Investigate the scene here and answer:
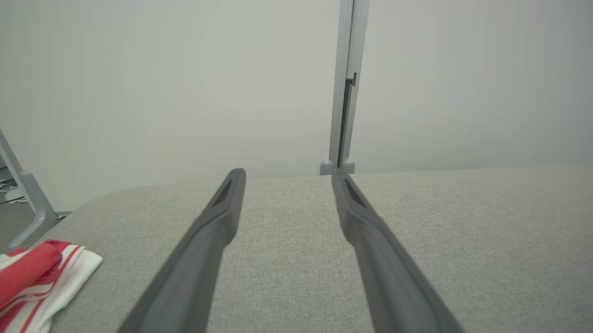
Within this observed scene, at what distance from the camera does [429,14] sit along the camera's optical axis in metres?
0.537

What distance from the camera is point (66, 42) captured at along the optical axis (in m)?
0.532

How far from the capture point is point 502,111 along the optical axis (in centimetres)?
65.8

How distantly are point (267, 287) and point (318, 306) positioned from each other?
5.1 cm

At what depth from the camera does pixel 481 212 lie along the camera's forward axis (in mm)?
298

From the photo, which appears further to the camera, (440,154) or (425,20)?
(440,154)

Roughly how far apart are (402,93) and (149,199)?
2.117ft

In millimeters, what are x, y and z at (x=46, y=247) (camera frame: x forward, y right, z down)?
(195, -230, 81)

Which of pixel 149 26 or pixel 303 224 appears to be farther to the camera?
pixel 149 26

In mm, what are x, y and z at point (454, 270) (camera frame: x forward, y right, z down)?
(221, 159, 111)

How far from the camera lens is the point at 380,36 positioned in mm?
560

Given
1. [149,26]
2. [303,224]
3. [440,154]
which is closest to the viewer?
[303,224]

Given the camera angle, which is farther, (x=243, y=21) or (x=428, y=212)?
(x=243, y=21)

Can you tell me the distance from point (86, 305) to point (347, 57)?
2.126 ft

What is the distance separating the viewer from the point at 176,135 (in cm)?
65.9

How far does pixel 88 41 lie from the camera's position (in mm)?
536

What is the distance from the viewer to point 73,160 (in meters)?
0.685

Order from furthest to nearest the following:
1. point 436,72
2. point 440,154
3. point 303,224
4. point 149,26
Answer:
point 440,154
point 436,72
point 149,26
point 303,224

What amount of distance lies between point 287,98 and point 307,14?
205 millimetres

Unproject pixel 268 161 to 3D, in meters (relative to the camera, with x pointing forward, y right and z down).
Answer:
(0.710, -0.084, 0.004)

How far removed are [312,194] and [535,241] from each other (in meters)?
0.276

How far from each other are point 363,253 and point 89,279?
0.300 metres

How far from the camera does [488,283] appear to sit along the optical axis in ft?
0.679
